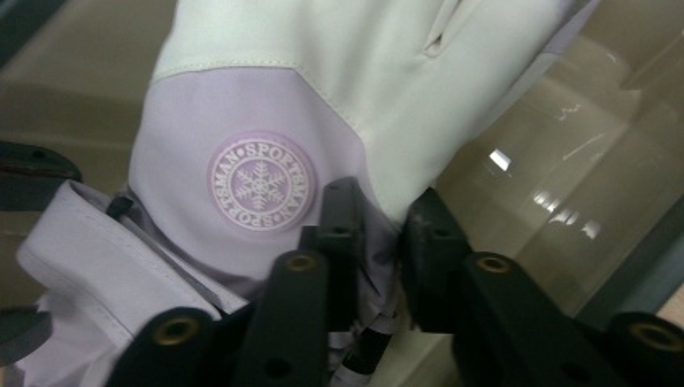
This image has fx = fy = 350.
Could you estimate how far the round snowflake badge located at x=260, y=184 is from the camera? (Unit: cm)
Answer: ~8 cm.
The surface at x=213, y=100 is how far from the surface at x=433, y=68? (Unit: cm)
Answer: ~5 cm.
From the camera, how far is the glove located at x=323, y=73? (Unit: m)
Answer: ~0.08 m.
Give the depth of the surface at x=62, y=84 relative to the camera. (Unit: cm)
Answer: ~14 cm.
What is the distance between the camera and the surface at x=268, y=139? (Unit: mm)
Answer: ~80 mm.
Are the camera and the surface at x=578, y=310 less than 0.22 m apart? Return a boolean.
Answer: True
